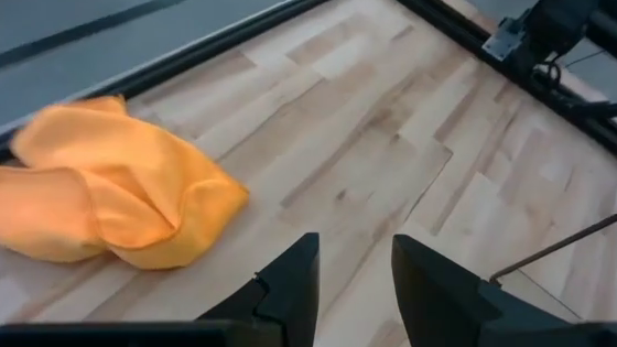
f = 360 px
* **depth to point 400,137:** 53 centimeters
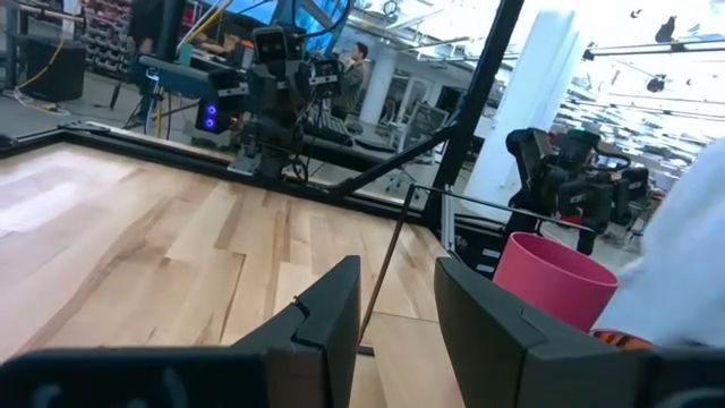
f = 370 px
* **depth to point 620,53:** 461 centimeters
